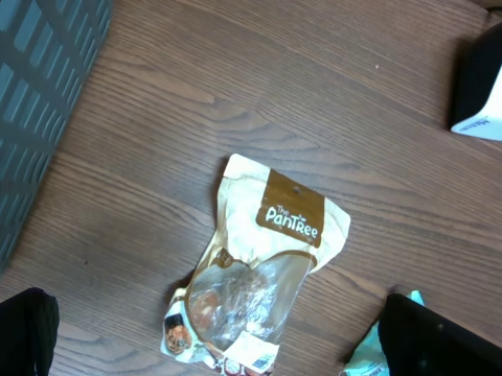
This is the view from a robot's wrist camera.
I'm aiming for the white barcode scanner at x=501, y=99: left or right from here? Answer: right
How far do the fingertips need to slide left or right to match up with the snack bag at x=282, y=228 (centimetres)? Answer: 6.6 cm to the right
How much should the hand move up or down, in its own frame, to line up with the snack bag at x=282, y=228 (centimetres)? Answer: 10.8 cm down
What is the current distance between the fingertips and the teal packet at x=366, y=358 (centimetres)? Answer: about 35.8 cm
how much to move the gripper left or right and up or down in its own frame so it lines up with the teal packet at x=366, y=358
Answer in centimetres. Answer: 16.7 cm to the right, 26.0 cm down
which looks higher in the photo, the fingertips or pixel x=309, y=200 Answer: pixel x=309, y=200
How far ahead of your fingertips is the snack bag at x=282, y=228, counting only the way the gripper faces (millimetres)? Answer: about 210 mm
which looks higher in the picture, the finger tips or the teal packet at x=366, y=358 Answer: the finger tips
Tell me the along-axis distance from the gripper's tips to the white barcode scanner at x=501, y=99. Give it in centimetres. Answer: about 28.8 cm
